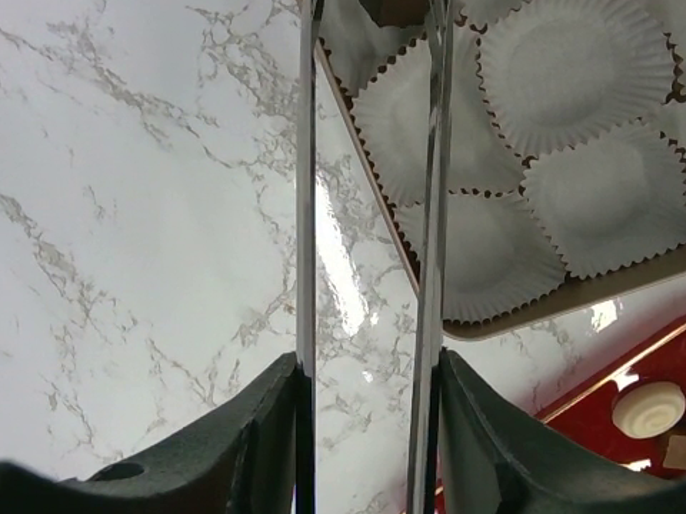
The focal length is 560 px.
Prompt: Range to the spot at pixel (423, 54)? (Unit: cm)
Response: Around 24.2 centimeters.

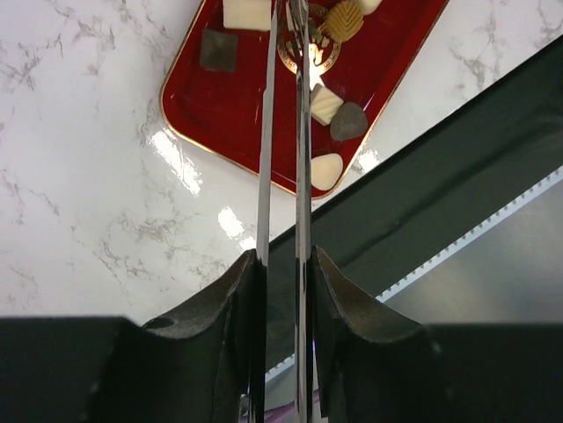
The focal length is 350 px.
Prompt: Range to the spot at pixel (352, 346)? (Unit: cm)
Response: Around 6.1 centimeters.

